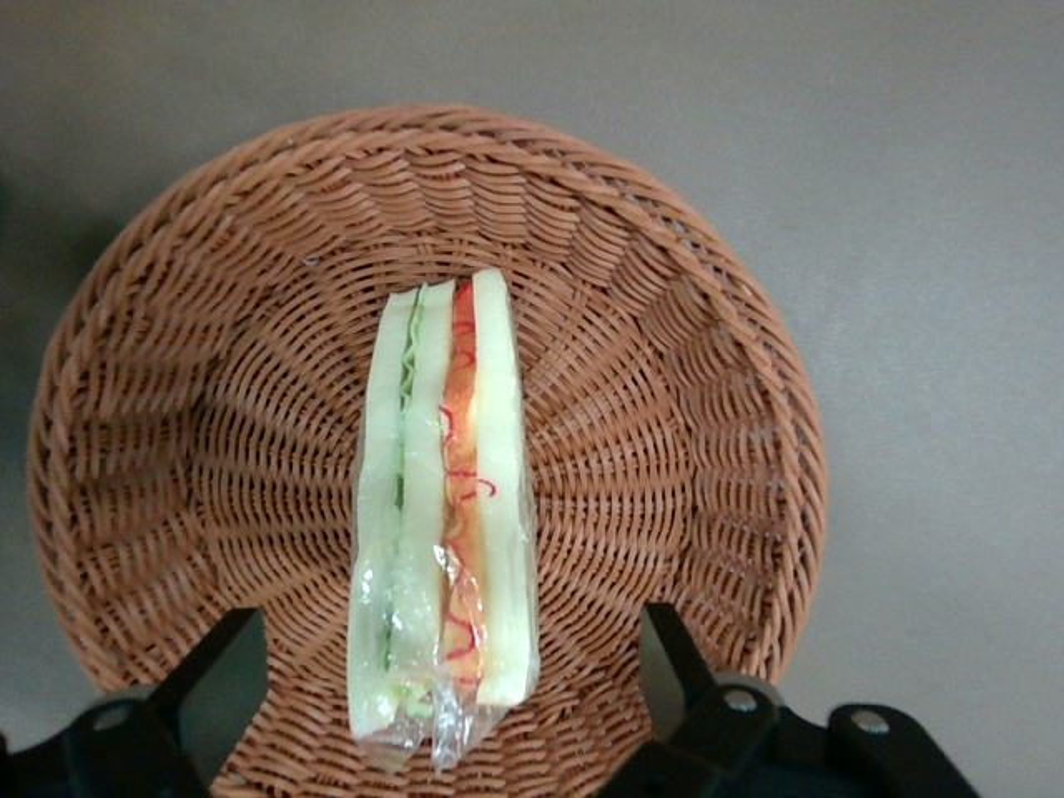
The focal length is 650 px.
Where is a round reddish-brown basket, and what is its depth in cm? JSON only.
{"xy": [197, 411], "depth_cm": 27.3}
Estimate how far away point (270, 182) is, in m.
0.216
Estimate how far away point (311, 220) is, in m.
0.240
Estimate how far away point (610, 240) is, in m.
0.230
